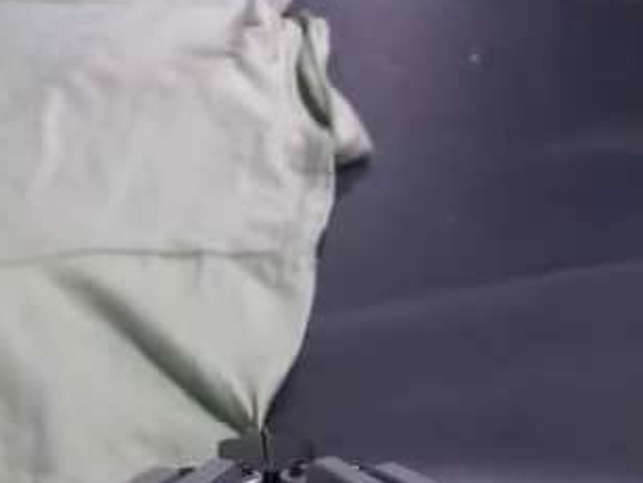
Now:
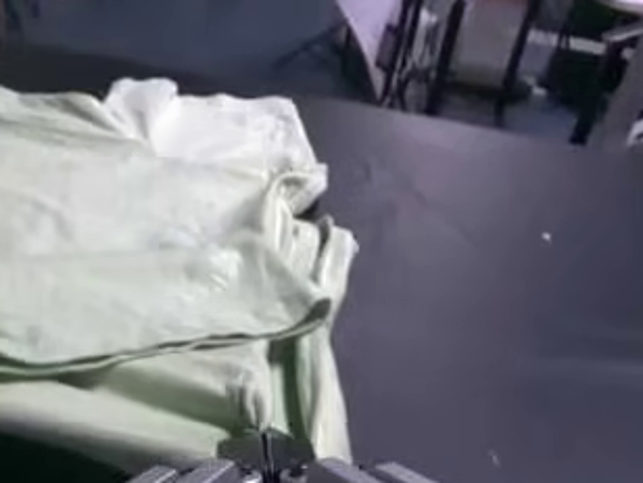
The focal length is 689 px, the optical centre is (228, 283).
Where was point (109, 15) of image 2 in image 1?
out of view
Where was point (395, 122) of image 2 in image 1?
out of view
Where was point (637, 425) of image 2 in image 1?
[561, 181]
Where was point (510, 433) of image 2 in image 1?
[462, 201]
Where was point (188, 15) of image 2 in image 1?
out of view
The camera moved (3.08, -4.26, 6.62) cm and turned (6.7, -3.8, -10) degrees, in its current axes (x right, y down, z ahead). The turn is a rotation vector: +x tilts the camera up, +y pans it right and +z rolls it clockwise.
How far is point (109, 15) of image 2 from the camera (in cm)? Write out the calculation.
Same point in image 1: out of view, so can't triangulate
Depth by eye ≈ 386.0 cm
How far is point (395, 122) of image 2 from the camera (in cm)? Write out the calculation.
Same point in image 1: out of view, so can't triangulate
Depth by eye ≈ 60.3 cm
